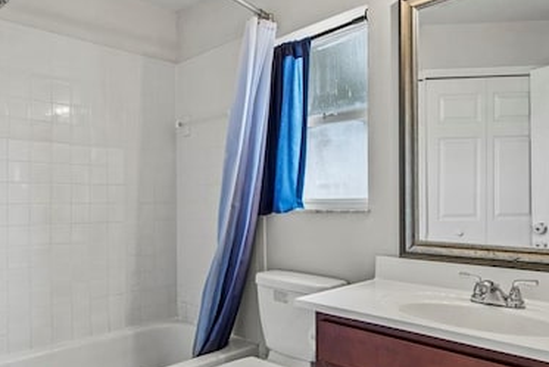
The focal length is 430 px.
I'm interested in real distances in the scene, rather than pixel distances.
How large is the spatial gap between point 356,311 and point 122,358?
167 cm

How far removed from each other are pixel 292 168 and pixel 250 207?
28 cm

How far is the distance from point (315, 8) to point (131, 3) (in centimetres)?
121

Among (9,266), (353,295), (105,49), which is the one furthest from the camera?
(105,49)

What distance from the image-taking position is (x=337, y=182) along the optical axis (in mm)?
2121

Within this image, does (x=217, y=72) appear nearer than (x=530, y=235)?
No

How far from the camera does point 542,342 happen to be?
110 cm

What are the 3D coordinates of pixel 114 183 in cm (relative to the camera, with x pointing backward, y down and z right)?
(-249, 0, -98)

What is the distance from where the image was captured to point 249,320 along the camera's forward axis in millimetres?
2371

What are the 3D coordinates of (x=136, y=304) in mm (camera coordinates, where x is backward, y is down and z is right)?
(-2550, 754, -869)

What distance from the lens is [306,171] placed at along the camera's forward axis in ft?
7.32

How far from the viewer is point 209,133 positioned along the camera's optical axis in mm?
2620

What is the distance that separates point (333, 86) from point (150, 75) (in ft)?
4.04

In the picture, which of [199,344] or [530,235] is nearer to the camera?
[530,235]

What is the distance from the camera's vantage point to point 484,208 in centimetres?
166

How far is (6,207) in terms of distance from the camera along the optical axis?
2.03 meters

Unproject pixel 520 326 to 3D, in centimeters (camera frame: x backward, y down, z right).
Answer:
(-140, 44, 74)

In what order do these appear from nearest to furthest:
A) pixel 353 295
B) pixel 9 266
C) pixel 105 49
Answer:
1. pixel 353 295
2. pixel 9 266
3. pixel 105 49

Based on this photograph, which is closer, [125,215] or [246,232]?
[246,232]

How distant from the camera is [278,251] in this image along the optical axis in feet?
7.42

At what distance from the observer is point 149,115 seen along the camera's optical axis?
2.70 meters

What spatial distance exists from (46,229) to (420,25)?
2.03 m

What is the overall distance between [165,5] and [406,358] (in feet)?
8.13
